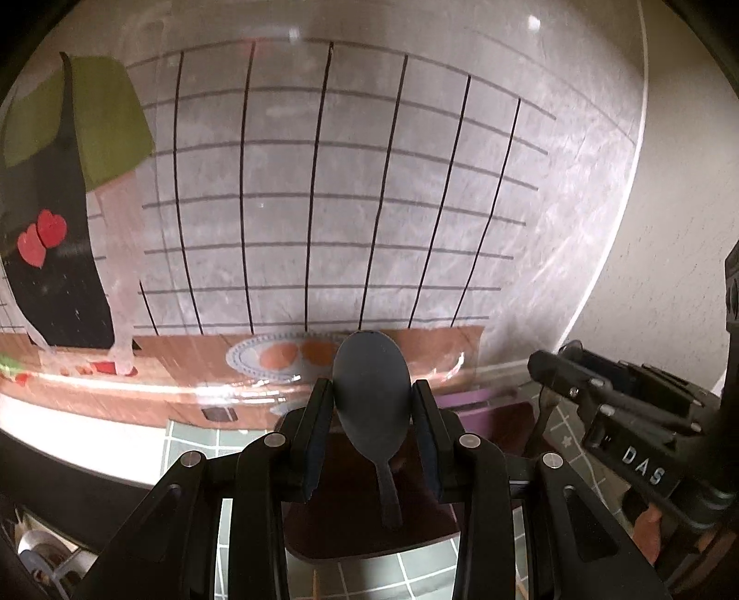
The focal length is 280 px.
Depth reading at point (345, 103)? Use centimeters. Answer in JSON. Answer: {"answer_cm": 11.9}
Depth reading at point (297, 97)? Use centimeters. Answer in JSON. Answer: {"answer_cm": 11.1}
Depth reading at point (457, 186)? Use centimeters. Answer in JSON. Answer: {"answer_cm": 16.2}
